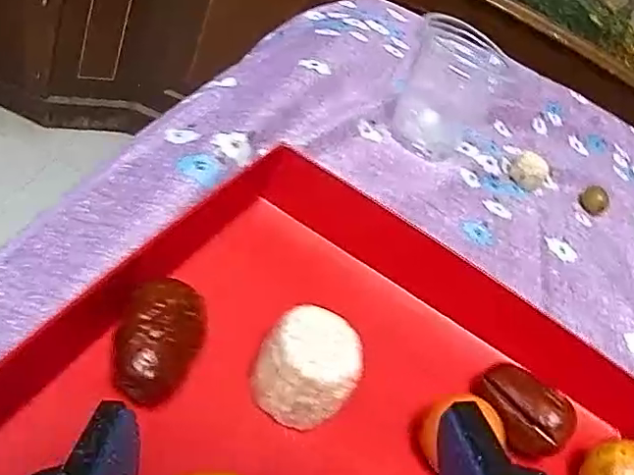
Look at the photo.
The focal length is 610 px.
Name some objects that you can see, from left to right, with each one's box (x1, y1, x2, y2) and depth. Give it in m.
- dried red date: [113, 279, 205, 406]; 0.186 m
- beige cylindrical food piece: [250, 305, 362, 430]; 0.194 m
- clear glass jar: [391, 14, 505, 161]; 0.377 m
- dried red date: [474, 363, 576, 459]; 0.227 m

